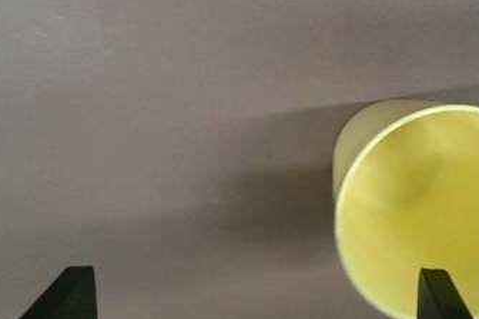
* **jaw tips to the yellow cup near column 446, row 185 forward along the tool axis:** 0.087 meters
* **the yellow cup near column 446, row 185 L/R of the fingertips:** right
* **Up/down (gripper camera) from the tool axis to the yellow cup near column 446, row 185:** up
